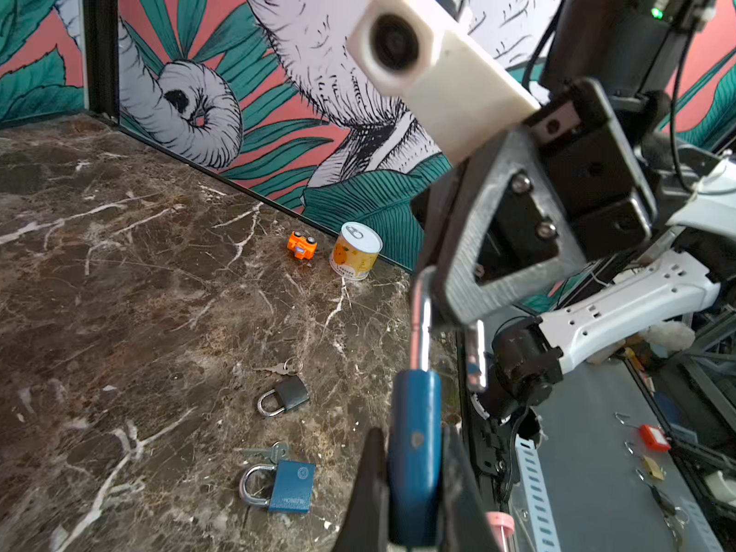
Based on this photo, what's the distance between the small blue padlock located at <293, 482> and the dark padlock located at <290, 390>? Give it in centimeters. Looks like 8.6 cm.
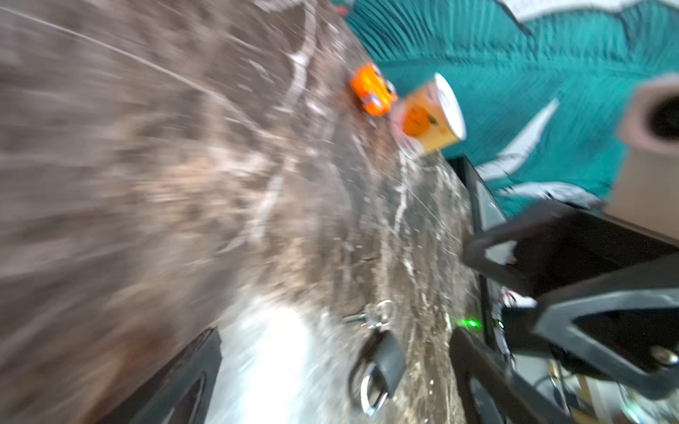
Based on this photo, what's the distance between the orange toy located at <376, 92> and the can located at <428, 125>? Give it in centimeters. Looks like 7.3 cm.
